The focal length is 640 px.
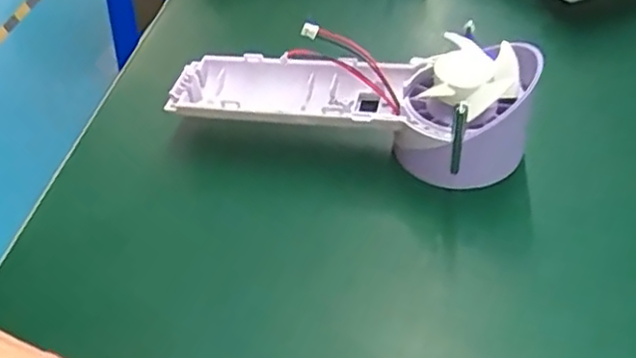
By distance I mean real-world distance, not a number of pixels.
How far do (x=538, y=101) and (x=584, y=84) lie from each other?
0.028 meters

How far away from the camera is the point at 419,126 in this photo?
287 mm

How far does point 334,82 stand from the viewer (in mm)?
320

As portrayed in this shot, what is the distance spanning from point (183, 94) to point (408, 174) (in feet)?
0.383

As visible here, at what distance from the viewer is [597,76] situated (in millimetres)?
368

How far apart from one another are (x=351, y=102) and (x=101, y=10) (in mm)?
1707

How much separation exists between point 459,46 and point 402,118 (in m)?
0.045

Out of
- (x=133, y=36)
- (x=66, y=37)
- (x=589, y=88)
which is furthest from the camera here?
(x=66, y=37)

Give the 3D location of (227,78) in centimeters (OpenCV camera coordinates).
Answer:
(-4.7, -5.3, 33.4)

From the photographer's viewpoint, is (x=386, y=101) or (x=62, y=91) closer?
(x=386, y=101)

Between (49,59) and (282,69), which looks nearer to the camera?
(282,69)

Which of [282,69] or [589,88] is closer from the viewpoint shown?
[282,69]

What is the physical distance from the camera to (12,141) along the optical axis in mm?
1977

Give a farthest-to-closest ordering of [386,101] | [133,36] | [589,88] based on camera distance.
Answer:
1. [133,36]
2. [589,88]
3. [386,101]

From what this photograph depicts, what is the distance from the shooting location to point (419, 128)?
0.288 metres

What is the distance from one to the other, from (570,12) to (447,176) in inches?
6.92

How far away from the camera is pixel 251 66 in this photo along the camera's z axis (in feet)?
1.076

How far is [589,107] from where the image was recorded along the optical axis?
0.380m

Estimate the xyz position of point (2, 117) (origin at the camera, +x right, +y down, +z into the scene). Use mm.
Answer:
(-979, -190, 1985)

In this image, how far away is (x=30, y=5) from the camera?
1.812 m

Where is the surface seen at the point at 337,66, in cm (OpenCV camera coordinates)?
(1.0, -5.5, 31.2)

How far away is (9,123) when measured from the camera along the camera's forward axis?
6.492ft

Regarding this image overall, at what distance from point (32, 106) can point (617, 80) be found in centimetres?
192.1
